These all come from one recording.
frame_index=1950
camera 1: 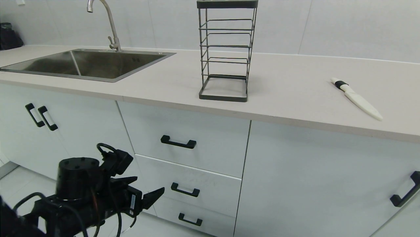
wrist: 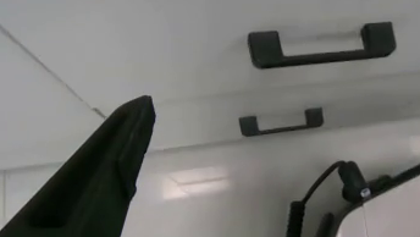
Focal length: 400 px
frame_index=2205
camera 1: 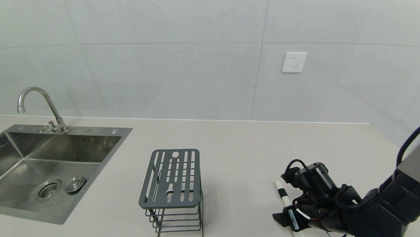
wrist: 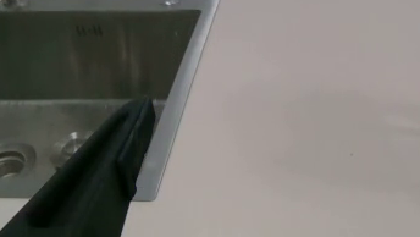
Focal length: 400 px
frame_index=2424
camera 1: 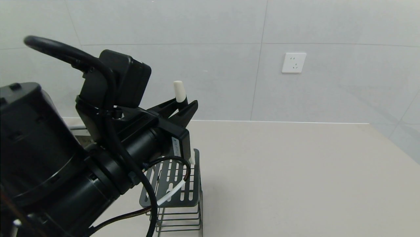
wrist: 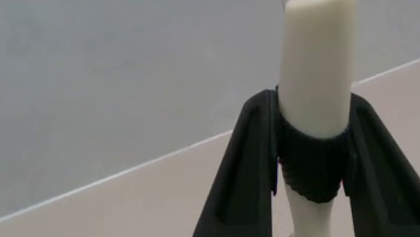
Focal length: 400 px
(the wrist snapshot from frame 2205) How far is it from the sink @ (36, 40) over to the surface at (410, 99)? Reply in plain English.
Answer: Straight-line distance, the sink @ (36, 40) to the surface at (410, 99): 57.8 cm.
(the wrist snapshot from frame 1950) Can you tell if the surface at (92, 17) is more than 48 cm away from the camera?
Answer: No
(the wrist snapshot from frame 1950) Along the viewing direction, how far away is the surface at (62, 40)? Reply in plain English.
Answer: The distance from the camera to the surface at (62, 40) is 24.3 cm.
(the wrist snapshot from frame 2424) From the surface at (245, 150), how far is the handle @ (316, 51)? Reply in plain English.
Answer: Between the surface at (245, 150) and the handle @ (316, 51), the distance is 2.7 cm.
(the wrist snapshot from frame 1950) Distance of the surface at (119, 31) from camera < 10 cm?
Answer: No
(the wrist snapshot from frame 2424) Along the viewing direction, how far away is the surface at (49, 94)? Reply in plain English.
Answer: The estimated depth of the surface at (49, 94) from the camera is 48.9 cm.
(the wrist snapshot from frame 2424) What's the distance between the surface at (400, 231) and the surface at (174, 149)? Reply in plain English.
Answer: The surface at (400, 231) and the surface at (174, 149) sit about 52.8 cm from each other.
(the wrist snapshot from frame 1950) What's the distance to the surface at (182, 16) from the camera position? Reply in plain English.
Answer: The camera is separated from the surface at (182, 16) by 22.6 cm.
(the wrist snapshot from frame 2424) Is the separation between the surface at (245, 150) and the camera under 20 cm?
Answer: Yes
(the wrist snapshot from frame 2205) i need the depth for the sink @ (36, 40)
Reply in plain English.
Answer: The sink @ (36, 40) lies at roughly 69.7 cm from the camera.
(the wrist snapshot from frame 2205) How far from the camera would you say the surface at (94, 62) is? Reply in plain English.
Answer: Measured from the camera, the surface at (94, 62) is 70.0 cm away.
